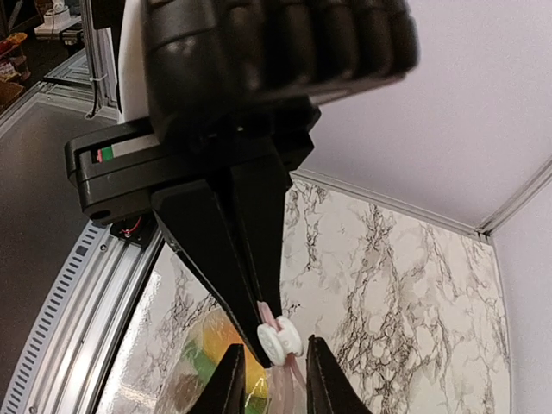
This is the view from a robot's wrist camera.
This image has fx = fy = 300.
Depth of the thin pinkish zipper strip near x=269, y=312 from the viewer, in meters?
Roughly 0.100m.
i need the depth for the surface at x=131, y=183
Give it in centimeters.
Roughly 8.5cm.
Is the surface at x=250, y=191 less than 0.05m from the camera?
No.
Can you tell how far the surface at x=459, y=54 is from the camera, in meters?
Roughly 0.383m.
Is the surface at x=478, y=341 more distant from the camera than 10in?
Yes.
